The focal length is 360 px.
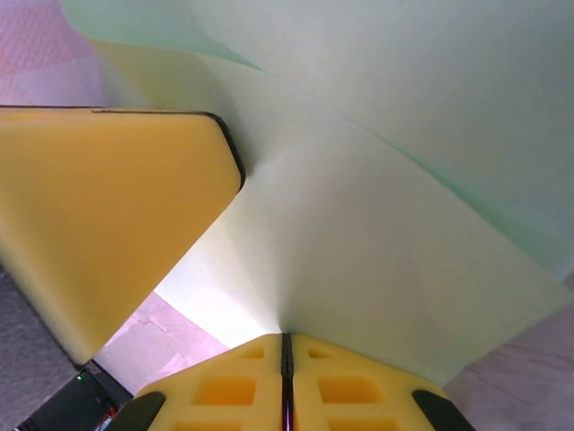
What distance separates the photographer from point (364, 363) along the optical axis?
2.85 inches

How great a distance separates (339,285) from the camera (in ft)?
0.234

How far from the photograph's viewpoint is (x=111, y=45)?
0.078 metres

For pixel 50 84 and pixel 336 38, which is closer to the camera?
pixel 336 38

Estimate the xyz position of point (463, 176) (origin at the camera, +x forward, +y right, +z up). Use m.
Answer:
(0.046, 0.022, 0.005)

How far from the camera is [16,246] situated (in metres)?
0.043

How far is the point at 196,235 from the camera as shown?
6.0cm

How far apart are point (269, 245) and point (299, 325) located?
0.076ft

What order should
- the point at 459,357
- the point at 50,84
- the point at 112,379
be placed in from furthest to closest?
the point at 112,379
the point at 50,84
the point at 459,357

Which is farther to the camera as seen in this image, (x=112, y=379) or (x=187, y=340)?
(x=112, y=379)

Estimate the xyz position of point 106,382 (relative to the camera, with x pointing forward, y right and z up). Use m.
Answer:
(0.351, -0.178, -0.165)

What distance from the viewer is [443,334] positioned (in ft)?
0.201

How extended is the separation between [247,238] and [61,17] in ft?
0.227

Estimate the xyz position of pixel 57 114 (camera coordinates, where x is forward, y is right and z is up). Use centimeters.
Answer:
(4.9, -3.2, 1.4)

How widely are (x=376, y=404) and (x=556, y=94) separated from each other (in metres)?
0.050

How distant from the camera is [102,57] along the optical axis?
0.083 meters

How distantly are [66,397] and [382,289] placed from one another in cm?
40.3

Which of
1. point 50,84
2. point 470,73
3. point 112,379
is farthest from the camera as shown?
point 112,379

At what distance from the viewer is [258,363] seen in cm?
7.3

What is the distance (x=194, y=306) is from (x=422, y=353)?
8.1cm

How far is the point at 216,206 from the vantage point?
63 mm

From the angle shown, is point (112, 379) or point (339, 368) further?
point (112, 379)
